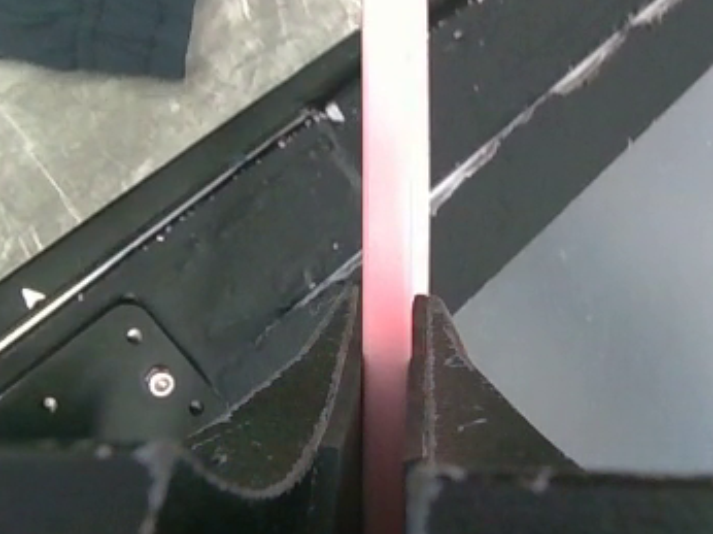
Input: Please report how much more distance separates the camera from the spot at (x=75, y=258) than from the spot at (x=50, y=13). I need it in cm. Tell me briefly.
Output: Around 5.6 centimetres deeper.
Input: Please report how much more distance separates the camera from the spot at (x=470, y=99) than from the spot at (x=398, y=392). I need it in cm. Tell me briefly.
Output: Around 28.8 centimetres deeper.
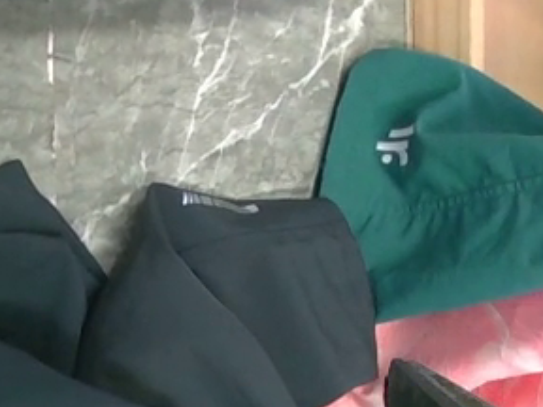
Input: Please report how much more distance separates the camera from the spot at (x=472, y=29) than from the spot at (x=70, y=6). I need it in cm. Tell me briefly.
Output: Around 16.7 centimetres deeper.
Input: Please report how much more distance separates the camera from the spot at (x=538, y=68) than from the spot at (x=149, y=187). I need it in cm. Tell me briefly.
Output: Around 32.0 centimetres deeper.
